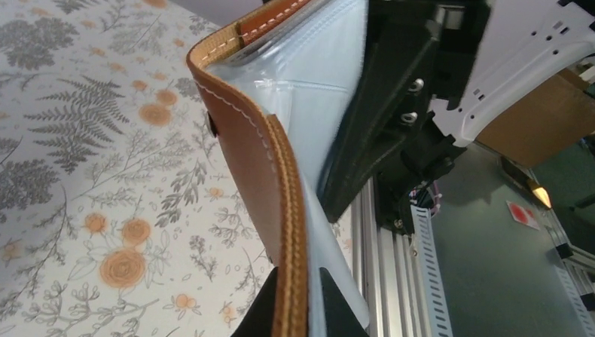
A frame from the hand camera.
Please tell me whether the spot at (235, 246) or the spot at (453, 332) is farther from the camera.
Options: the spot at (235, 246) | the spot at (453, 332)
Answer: the spot at (453, 332)
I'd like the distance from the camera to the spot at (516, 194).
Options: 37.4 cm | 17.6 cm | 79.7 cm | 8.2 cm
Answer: 79.7 cm
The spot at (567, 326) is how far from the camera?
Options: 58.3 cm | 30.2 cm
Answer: 58.3 cm
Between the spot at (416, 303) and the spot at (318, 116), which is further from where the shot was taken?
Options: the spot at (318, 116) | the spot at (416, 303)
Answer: the spot at (416, 303)
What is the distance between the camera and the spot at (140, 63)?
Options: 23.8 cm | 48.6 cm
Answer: 48.6 cm
